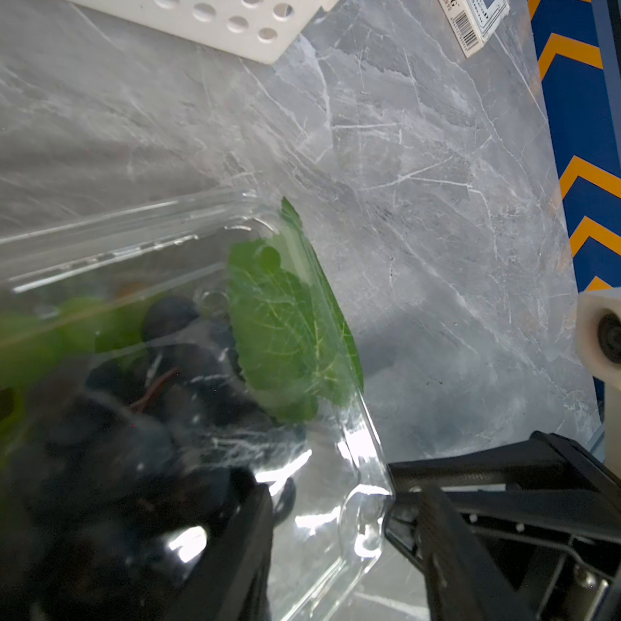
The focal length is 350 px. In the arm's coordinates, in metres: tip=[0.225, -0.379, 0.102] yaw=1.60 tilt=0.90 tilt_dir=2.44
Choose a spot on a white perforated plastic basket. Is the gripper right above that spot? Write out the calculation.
White perforated plastic basket: at (253, 29)
Where the gripper would land: (292, 476)
Gap right in the image ≈ -0.008 m
Gap up in the image ≈ 0.177 m
Image right, in the arm's axes = (cos(yaw), sin(yaw)) = (cos(1.60), sin(1.60)) = (-0.029, 1.000)
Image up, in the arm's axes = (-sin(yaw), cos(yaw)) = (-1.000, -0.029)
Move = gap right × image right + gap up × image up = -0.008 × (-0.029, 1.000) + 0.177 × (-1.000, -0.029) = (-0.177, -0.013) m
New position = tip + move = (0.225, -0.379) + (-0.177, -0.013) = (0.048, -0.392) m
Length of the move = √((-0.177)² + (-0.013)²) = 0.177 m
Lined up (within 0.02 m)? 0.177 ≥ 0.02, so no
